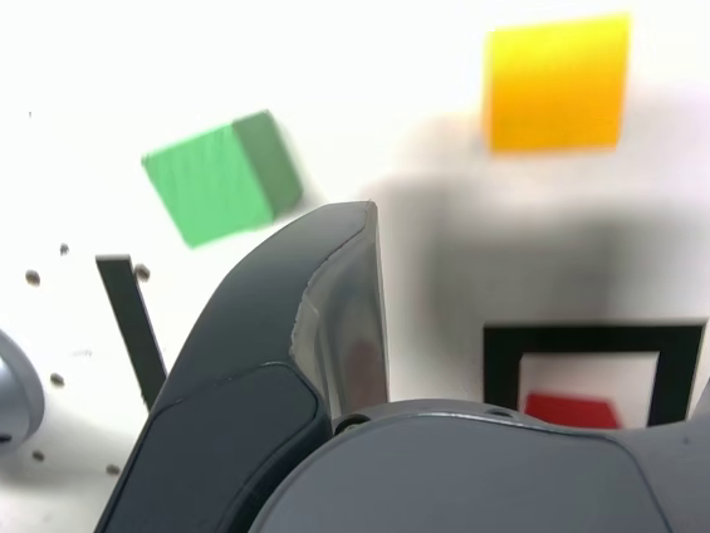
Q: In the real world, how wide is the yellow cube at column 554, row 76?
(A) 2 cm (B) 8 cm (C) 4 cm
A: (C)
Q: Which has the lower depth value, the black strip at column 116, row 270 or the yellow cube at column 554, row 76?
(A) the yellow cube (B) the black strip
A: (A)
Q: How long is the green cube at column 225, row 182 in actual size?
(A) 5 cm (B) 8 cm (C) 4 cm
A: (A)
